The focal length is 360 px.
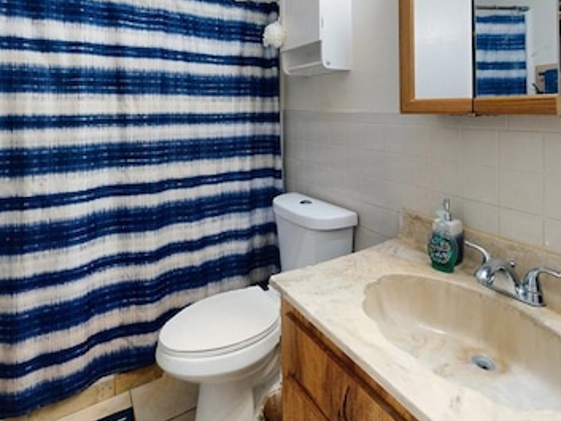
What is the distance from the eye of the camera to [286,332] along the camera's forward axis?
3.23ft

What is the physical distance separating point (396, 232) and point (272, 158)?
81cm

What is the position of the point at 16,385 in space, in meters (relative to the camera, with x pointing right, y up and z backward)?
(-1.04, -0.67, -1.40)

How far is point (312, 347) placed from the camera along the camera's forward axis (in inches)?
35.3

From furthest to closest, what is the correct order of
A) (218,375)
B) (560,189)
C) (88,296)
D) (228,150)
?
(228,150)
(88,296)
(218,375)
(560,189)

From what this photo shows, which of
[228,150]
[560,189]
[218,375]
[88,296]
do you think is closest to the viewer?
[560,189]

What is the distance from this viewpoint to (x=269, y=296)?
155 cm

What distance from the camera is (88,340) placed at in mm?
1564

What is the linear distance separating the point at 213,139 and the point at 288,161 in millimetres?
423

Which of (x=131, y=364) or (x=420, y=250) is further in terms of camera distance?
(x=131, y=364)

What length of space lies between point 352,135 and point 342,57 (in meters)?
0.31

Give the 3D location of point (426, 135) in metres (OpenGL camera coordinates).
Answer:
(0.46, 0.25, -1.22)

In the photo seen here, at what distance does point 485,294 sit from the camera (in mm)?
999

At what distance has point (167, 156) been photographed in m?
1.63

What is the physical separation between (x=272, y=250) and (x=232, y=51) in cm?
109

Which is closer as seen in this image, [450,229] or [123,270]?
[450,229]

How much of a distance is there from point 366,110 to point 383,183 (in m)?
0.29

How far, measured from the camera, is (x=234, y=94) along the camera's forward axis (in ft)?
5.81

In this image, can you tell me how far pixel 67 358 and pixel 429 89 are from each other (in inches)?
66.8

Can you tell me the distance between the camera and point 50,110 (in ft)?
4.24

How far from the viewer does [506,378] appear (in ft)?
2.98

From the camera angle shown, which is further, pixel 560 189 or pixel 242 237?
pixel 242 237

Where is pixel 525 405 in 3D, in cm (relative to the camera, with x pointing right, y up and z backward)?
(47, -38, -84)
